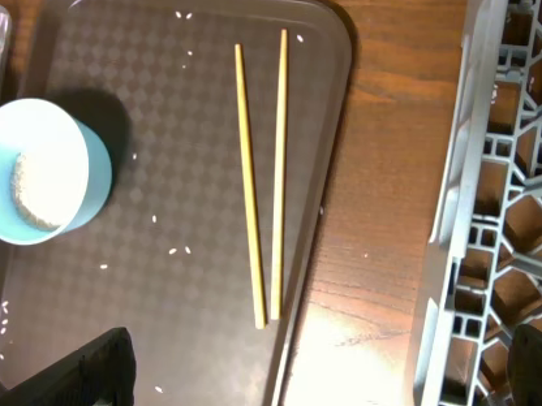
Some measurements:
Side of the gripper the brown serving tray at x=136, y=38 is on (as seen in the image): left
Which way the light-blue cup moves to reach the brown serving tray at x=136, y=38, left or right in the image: right.
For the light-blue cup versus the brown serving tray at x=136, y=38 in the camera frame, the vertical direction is down.
